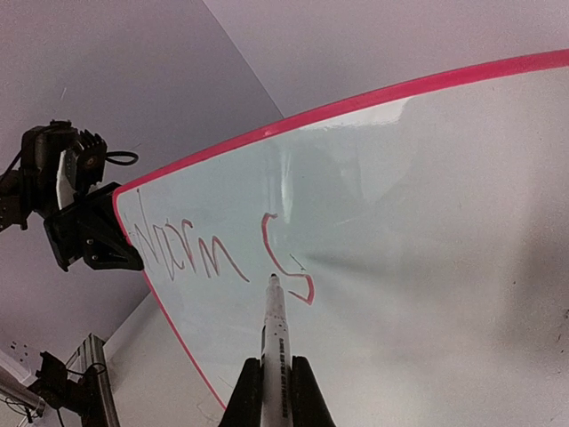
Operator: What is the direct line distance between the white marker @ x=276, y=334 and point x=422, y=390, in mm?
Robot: 124 mm
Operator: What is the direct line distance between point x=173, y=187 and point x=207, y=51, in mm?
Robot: 587 mm
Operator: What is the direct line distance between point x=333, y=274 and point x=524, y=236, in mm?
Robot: 97 mm
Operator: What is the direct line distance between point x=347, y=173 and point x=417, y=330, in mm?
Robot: 92 mm
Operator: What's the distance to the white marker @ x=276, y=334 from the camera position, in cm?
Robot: 10.5 cm
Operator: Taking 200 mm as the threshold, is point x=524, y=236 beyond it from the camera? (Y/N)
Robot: N
